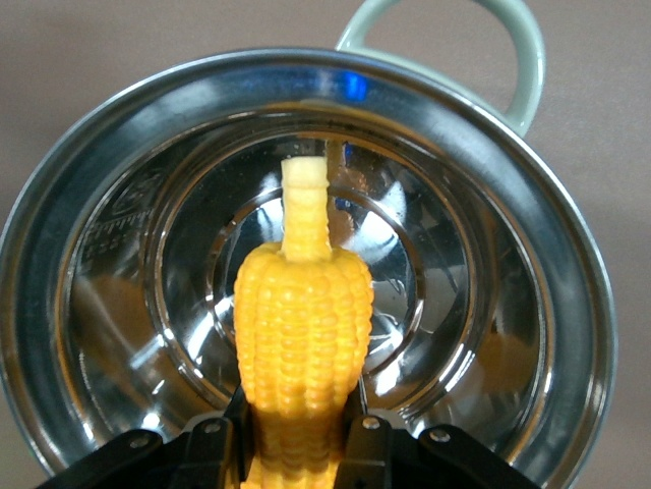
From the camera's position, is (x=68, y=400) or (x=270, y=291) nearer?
(x=270, y=291)

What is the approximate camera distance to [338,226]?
0.249 m

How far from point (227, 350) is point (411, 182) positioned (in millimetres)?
156

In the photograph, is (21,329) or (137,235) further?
(137,235)

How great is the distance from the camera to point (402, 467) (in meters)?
0.105

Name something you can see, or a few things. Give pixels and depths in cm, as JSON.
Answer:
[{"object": "corn", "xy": [303, 327], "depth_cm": 12.0}, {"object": "pot", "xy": [529, 337], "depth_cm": 17.0}]

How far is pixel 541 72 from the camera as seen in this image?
0.127m

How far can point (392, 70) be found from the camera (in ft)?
0.388

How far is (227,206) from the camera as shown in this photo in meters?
0.235

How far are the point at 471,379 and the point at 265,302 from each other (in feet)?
0.477

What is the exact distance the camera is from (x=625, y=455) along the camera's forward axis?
1.005 ft

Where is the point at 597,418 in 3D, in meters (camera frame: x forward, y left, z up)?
(0.144, -0.099, -0.063)

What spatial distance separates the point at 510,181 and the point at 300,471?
0.388 feet

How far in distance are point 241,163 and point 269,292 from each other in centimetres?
11.9

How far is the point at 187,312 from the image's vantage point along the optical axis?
0.242 m

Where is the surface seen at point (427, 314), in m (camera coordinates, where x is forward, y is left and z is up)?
(0.245, -0.062, -0.042)

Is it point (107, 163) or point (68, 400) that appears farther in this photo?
point (68, 400)

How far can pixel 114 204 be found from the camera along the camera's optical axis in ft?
0.522
